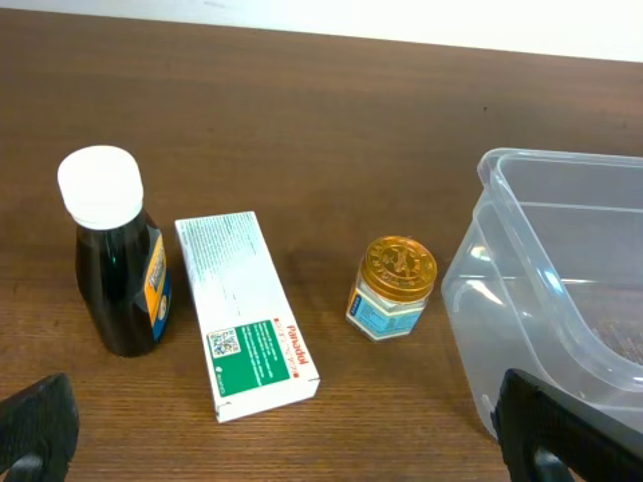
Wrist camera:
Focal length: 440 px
To guard the small gold-lidded jar at [394, 281] against a sideways collision with the white cap at [97, 173], on which side of the small gold-lidded jar at [394, 281] should a bumper go, right or left? Answer in JSON.
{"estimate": "left"}
Which direction word would guide someone correctly about where the white cap at [97, 173] is relative to the small gold-lidded jar at [394, 281], right or left? Answer in JSON.
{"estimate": "left"}
